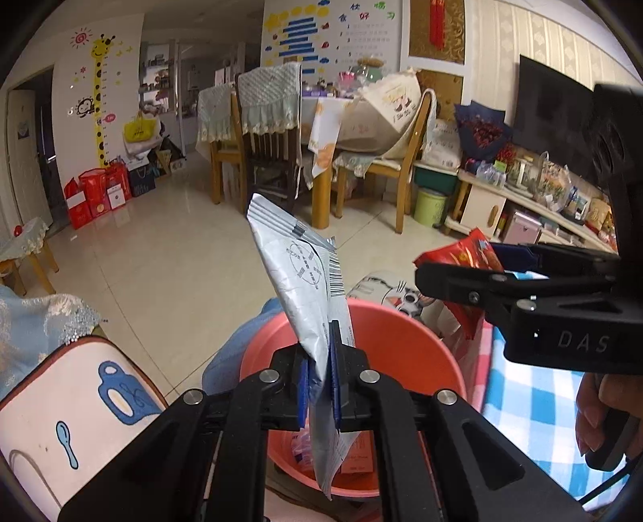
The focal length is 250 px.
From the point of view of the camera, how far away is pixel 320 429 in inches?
3.68

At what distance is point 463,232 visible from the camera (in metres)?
1.538

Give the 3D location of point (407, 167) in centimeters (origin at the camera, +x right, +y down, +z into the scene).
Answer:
(47.8, -55.7, 126.9)

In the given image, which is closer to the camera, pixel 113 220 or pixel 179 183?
pixel 113 220

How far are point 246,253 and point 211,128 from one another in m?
0.892

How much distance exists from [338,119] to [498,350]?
47.81 inches

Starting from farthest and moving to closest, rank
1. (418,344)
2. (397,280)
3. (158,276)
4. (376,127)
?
1. (376,127)
2. (158,276)
3. (397,280)
4. (418,344)

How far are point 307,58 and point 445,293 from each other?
2435 mm

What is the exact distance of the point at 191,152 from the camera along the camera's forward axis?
11.245 feet

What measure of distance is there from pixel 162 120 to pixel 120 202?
152.6cm

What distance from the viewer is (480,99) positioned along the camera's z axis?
1.151 meters

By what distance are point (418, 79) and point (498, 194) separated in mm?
993

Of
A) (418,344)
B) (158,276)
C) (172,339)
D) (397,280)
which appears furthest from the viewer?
(158,276)

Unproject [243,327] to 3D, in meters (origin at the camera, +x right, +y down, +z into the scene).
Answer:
(-0.099, 0.077, 0.290)

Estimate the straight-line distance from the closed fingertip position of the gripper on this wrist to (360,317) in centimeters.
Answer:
16.9

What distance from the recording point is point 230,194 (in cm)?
190.4

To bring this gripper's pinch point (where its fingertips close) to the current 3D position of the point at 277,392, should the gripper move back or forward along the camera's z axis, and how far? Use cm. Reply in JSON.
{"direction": "back", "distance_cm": 5.6}

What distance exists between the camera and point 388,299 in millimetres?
647

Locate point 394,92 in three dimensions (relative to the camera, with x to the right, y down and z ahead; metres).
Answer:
(0.353, -0.859, 0.966)

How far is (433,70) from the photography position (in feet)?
3.951

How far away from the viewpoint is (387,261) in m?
1.262

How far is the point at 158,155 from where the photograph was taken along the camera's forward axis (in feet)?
7.420

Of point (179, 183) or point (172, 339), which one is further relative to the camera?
point (179, 183)

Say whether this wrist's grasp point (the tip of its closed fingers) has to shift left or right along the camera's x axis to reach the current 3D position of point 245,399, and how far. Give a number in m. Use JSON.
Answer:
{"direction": "left", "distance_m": 0.024}

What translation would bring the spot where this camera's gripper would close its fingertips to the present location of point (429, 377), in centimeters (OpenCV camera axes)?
(12.4, 9.6, 11.9)

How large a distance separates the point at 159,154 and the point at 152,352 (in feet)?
8.685

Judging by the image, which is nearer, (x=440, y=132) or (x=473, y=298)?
(x=473, y=298)
